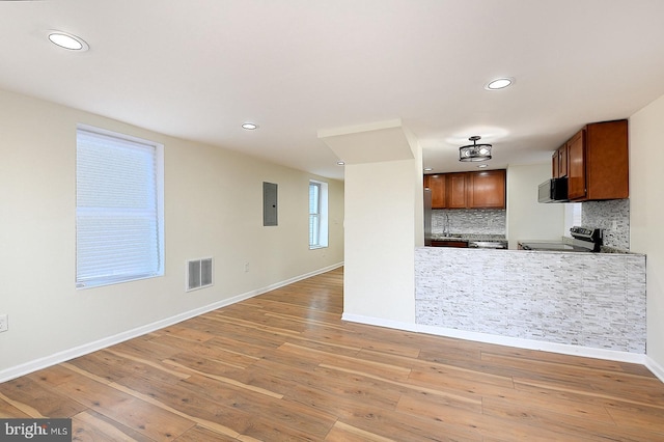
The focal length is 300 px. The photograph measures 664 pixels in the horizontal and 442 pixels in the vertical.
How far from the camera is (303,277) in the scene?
639cm

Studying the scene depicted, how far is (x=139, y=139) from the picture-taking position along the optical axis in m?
3.37

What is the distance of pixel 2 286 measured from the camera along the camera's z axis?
236cm

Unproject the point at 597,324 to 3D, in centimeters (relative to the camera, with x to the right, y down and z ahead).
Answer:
(248, 96, 285)

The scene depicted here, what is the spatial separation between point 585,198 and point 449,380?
234 centimetres

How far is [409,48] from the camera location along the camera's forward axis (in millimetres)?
1759

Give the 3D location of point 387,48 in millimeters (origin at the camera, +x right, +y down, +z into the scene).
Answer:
(321, -998, 1760)

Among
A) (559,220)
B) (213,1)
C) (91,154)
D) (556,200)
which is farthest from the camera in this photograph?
(559,220)

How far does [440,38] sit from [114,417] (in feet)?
9.94

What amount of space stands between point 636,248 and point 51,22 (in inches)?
181

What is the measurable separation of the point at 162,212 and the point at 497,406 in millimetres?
3740

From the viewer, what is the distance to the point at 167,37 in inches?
65.6

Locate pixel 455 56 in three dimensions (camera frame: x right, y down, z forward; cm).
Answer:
(75, -99, 184)

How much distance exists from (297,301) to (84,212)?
114 inches

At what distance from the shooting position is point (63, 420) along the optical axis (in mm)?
1923

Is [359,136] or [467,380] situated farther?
[359,136]

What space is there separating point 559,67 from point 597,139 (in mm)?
1596

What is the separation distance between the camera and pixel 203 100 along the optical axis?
254 cm

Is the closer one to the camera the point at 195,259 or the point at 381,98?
the point at 381,98

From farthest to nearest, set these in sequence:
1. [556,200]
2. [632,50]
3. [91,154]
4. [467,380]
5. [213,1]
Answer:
[556,200], [91,154], [467,380], [632,50], [213,1]

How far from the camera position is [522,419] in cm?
195

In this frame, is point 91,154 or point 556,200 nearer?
point 91,154

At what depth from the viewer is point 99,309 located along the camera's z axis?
117 inches
